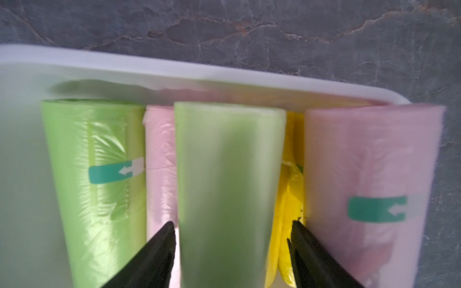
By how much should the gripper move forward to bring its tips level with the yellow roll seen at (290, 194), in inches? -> 0.5
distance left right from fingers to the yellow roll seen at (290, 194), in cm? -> 3.6 right
